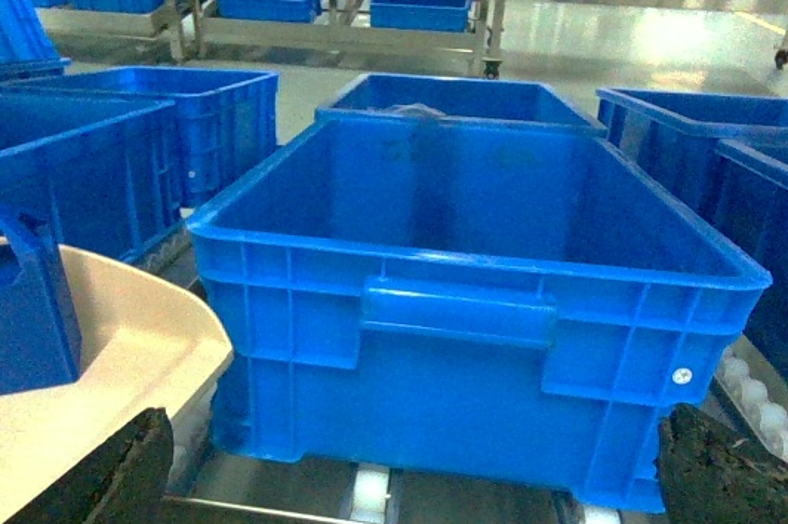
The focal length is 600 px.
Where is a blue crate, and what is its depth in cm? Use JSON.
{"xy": [474, 299], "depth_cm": 31.3}
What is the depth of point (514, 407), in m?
0.356
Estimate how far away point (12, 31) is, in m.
1.056
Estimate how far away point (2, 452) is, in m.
0.284
